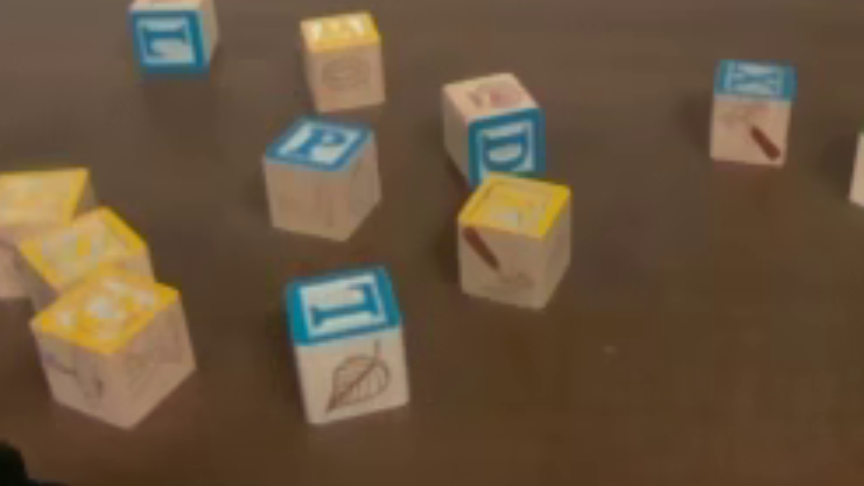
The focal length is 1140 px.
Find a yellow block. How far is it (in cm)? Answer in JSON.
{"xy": [519, 204], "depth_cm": 37.6}
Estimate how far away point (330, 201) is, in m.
0.404
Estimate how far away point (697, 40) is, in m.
0.560
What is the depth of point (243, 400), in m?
0.340
